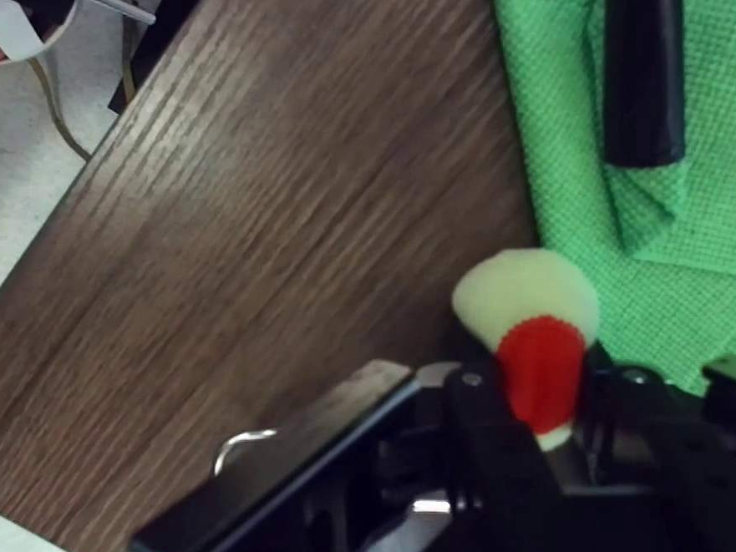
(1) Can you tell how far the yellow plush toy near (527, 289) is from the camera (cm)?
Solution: 15.3 centimeters
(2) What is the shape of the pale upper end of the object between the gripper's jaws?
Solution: It is rounded, resembling a smooth dome.
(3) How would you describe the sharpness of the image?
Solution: The image is somewhat soft and slightly blurry overall.
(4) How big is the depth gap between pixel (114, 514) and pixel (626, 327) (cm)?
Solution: 3.3 centimeters
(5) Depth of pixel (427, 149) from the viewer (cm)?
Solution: 16.7 centimeters
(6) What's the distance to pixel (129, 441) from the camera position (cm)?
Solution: 19.5 centimeters
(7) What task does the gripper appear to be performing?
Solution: The gripper appears to be grasping or handling a small soft object above a table.
